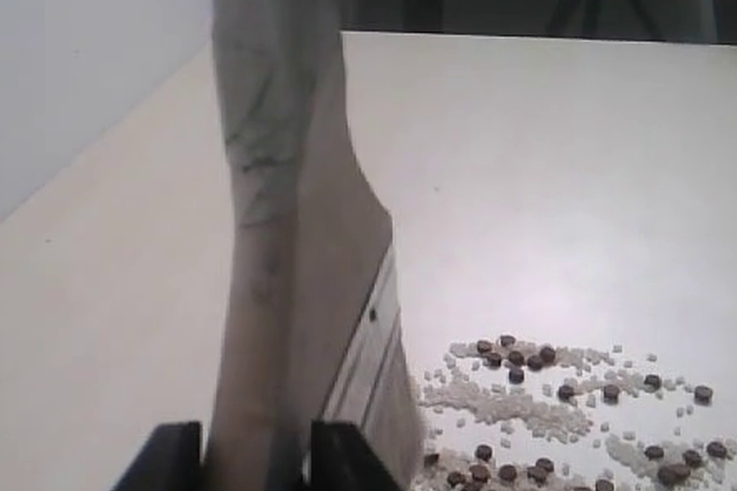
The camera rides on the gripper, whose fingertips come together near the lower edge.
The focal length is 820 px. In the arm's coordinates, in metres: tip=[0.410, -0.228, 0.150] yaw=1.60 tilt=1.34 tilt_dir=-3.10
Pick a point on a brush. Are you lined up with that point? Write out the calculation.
Brush: at (283, 235)
Where the gripper would land, going straight down: (265, 482)
Error right in the picture ≈ 0.004 m
Error up in the picture ≈ 0.017 m
Picture right, in the arm's axes = (cos(yaw), sin(yaw)) = (cos(1.60), sin(1.60)) = (-0.029, 1.000)
Picture up, in the arm's axes = (-sin(yaw), cos(yaw)) = (-1.000, -0.029)
Move = error right · picture right + error up · picture up = 0.004 · (-0.029, 1.000) + 0.017 · (-1.000, -0.029) = (-0.017, 0.004) m
New position = tip + move = (0.410, -0.228) + (-0.017, 0.004) = (0.393, -0.224) m
Distance to move = √((-0.017)² + 0.004²) = 0.017 m
Lined up (within 0.02 m)? 0.017 < 0.02, so yes
